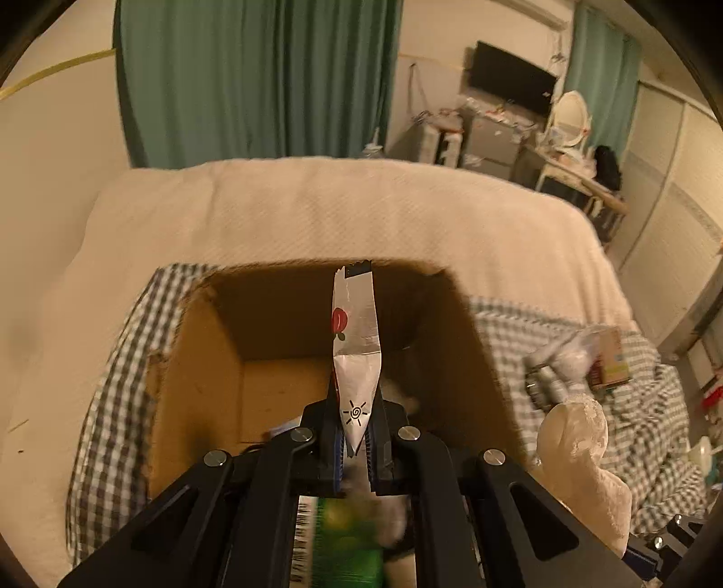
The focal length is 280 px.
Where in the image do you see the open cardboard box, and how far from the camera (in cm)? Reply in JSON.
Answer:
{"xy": [213, 389], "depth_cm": 21.2}

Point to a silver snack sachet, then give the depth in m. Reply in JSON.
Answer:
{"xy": [355, 344], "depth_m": 0.085}

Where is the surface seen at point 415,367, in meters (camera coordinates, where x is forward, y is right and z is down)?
(0.292, 0.069, 0.063)

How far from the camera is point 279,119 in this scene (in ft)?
5.575

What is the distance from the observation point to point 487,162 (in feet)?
5.043

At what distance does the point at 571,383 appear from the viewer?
29.8 centimetres

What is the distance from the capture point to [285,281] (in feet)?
0.720

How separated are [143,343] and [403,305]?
30.7 cm

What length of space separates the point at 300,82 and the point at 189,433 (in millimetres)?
2248

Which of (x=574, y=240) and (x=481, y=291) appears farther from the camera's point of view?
(x=574, y=240)

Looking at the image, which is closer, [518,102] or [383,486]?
[383,486]

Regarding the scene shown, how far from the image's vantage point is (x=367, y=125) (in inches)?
70.27

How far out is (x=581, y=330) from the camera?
0.362m

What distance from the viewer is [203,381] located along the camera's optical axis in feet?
0.638

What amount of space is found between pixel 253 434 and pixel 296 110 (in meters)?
2.195

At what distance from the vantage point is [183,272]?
0.346 metres

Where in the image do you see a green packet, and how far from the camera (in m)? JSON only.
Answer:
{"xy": [348, 543], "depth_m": 0.138}

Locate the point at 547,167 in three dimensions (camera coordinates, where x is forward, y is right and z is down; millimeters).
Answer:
(1392, 1373, -994)

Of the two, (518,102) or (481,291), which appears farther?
(518,102)

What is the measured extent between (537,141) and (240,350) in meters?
2.304
